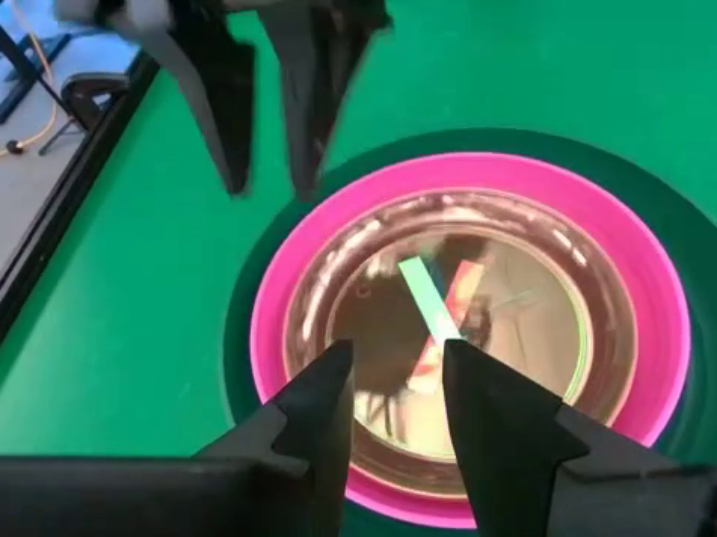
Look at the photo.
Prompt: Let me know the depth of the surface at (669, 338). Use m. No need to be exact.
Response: 0.20m.

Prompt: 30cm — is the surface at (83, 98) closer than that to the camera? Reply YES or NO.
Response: NO.

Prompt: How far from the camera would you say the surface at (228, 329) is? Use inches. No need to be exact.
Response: Roughly 10in from the viewpoint.

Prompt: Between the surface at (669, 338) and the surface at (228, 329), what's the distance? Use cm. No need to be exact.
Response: My estimate is 20cm.

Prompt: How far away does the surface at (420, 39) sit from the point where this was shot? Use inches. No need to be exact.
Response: Depth: 18in.

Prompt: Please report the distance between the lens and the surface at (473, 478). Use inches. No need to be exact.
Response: That's 3in.

